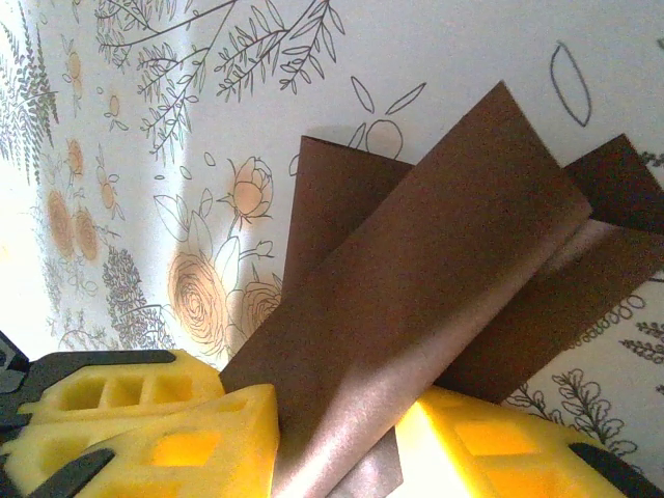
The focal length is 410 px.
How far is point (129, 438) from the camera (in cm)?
6.7
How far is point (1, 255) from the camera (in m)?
0.370
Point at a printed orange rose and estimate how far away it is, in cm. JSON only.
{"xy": [197, 295], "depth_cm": 14.7}
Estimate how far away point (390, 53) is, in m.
0.080
